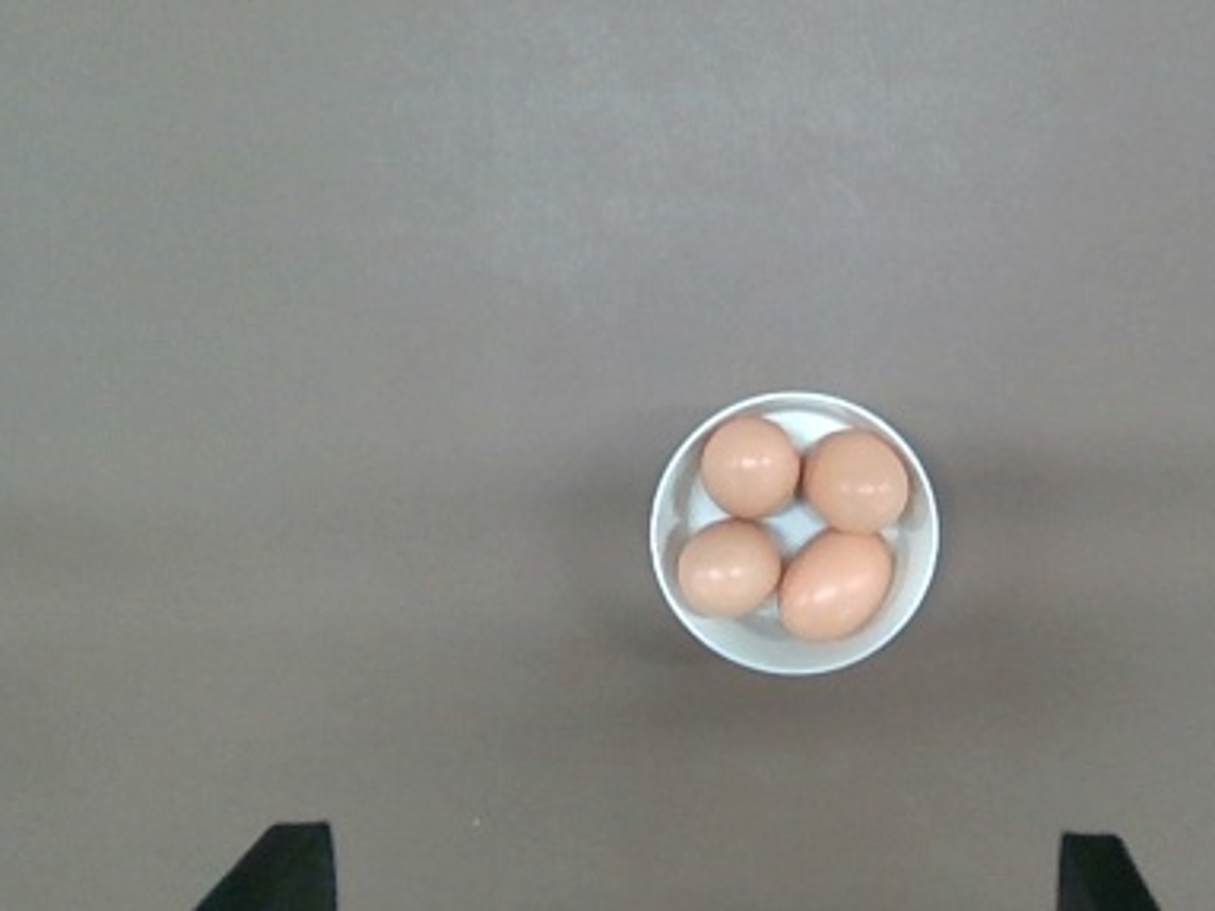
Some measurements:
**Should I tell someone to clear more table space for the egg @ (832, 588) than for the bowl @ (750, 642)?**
No

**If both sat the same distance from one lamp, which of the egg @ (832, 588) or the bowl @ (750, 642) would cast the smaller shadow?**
The egg

